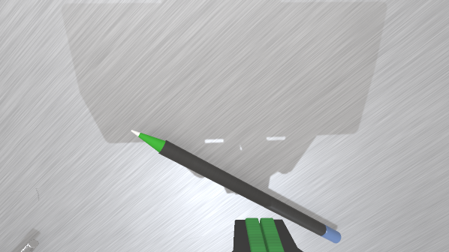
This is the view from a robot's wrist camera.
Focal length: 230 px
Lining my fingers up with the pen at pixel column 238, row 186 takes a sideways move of 0.9 centimetres to the left.
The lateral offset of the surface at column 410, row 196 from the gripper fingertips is 10.1 centimetres to the right.
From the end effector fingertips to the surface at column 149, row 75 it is 9.2 centimetres.
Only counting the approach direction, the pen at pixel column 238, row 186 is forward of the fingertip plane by 1.5 centimetres.
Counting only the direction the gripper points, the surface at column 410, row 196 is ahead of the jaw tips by 2.6 centimetres.
